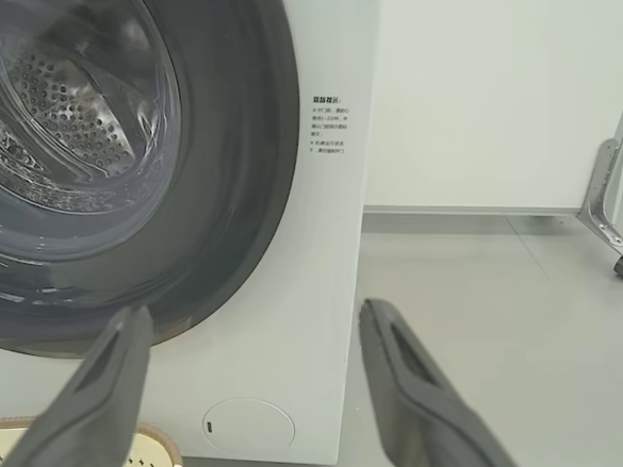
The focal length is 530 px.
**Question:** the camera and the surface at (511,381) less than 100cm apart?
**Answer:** yes

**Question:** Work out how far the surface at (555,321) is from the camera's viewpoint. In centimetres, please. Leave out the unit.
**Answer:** 94.5

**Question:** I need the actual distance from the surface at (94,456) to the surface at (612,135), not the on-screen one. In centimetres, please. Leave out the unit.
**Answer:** 122.8

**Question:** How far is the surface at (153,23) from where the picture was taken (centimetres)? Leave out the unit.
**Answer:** 37.9

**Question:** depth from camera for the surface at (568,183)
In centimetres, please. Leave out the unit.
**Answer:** 115.4

